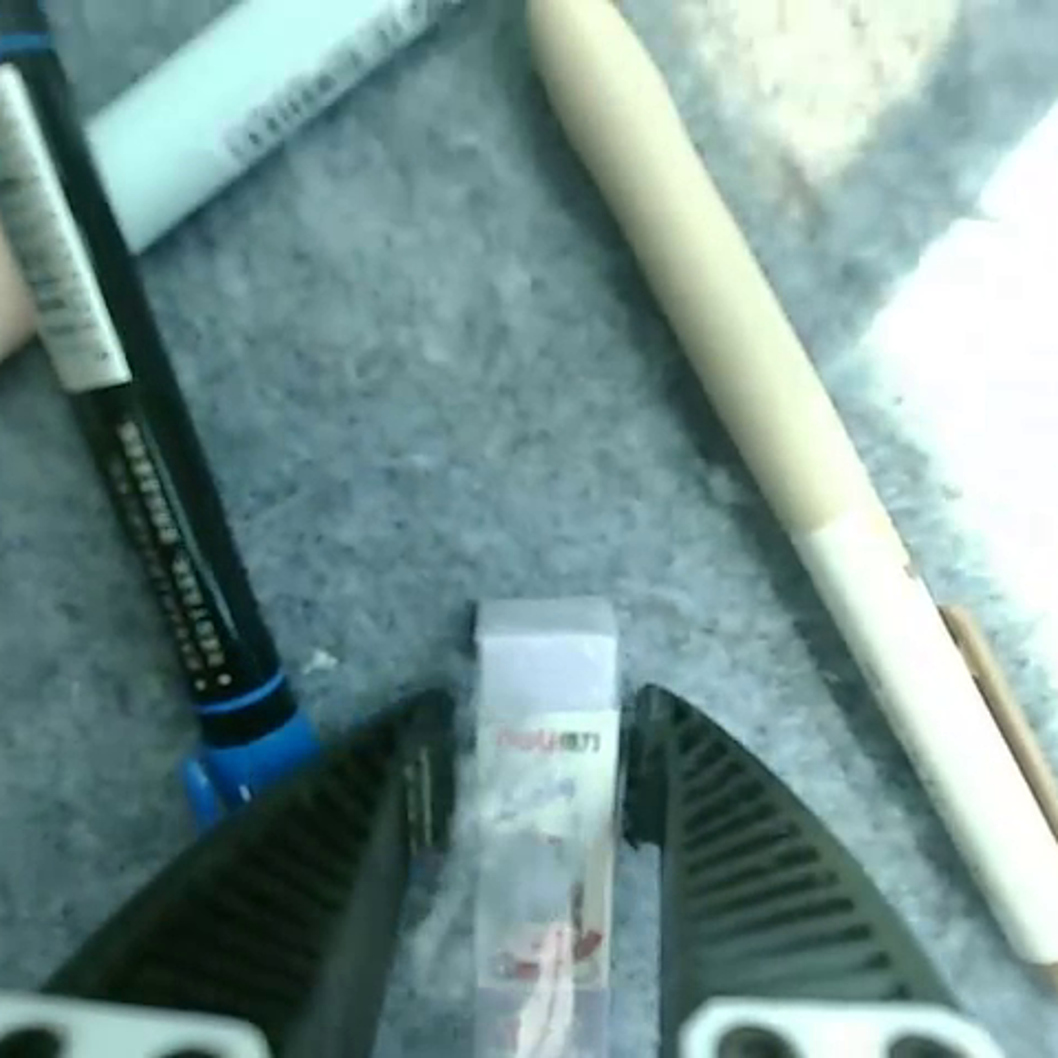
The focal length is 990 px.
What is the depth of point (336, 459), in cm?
11.7
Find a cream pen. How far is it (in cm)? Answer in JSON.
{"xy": [805, 508], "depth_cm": 11.2}
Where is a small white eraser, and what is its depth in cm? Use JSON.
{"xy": [541, 865], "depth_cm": 11.7}
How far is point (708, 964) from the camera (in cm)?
8.2
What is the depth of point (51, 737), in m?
0.12
